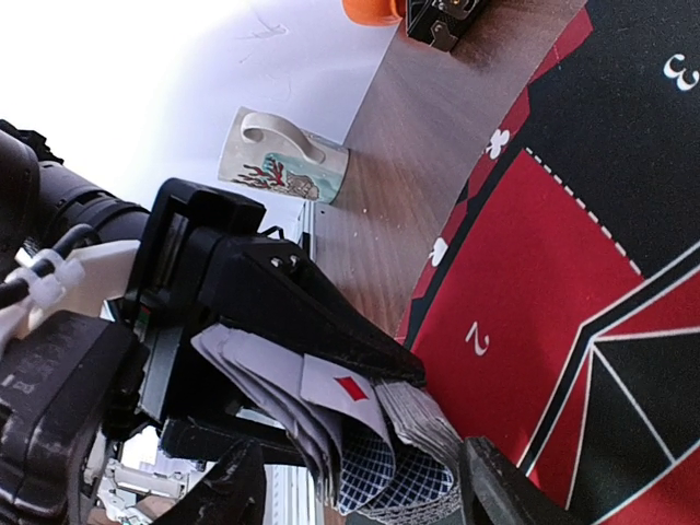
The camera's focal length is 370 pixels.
Q: distance camera the spot at (610, 30)
Give it in inches.
A: 3.7 inches
Q: camera to the red diamond at (350, 387) distance pls
Give it in inches.
A: 4.0 inches
Q: Say the depth of the spot at (447, 427). Give it in inches.
A: 3.9 inches
Q: Is the spot at (522, 236) farther from the camera than the spot at (371, 27)?
A: nope
